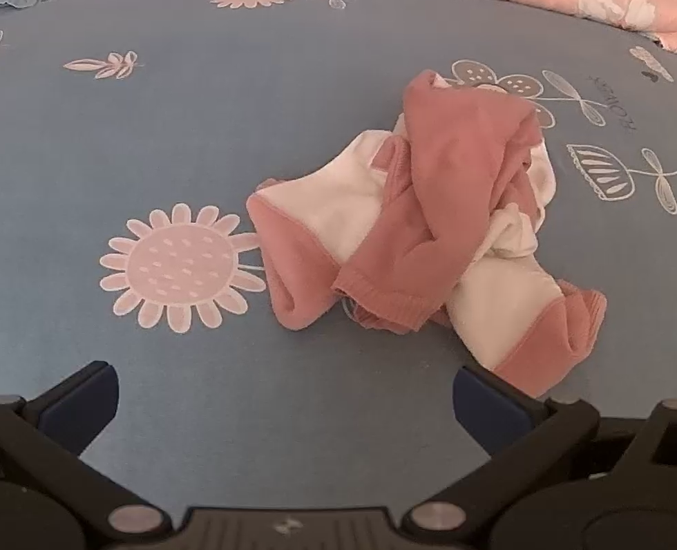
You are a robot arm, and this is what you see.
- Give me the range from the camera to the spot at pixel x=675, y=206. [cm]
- 57.2 centimetres
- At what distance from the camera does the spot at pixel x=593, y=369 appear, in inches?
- 16.6 inches
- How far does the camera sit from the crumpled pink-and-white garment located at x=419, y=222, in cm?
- 41.5 centimetres
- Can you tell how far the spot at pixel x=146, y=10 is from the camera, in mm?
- 775 millimetres
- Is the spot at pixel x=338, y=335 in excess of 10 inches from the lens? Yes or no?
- yes
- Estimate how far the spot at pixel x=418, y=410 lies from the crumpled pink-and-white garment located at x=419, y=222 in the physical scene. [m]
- 0.149 metres
